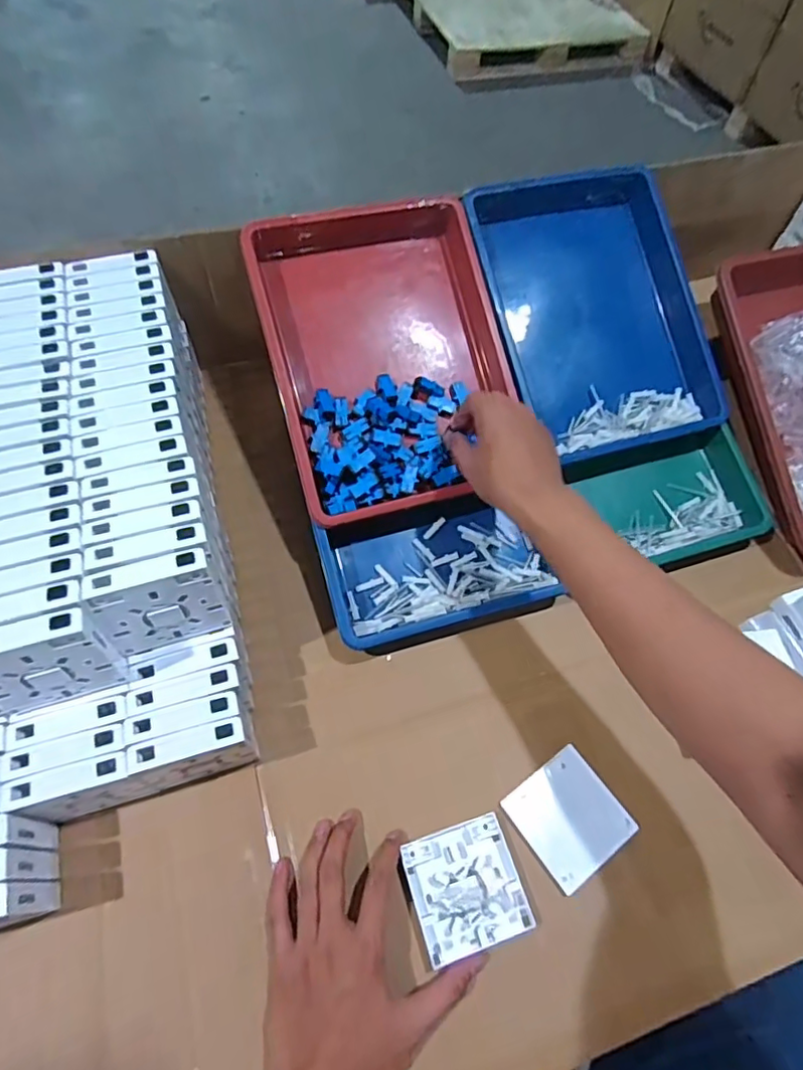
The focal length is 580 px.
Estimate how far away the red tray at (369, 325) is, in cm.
61.4
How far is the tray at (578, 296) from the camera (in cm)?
65.9
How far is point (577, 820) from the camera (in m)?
0.495
